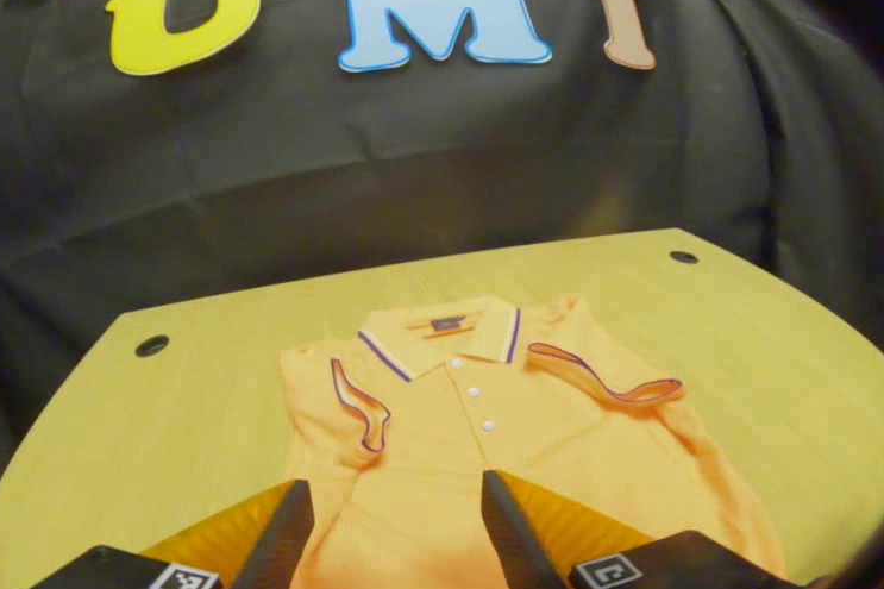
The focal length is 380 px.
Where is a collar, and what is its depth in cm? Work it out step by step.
Position in the image: (414, 353)
Edge pixels: (372, 348), (518, 329)
Span in the image = √((518 - 372)² + (348 - 329)²) = 147 px
Physical span ≈ 15.7 cm
Depth = focal length × physical span / span in the image = 380 × 15.7 / 147 = 40.6 cm
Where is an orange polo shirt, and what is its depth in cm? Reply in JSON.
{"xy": [471, 387], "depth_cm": 32.4}
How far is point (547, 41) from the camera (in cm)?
45.3
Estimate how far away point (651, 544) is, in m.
0.06
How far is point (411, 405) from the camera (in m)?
0.32
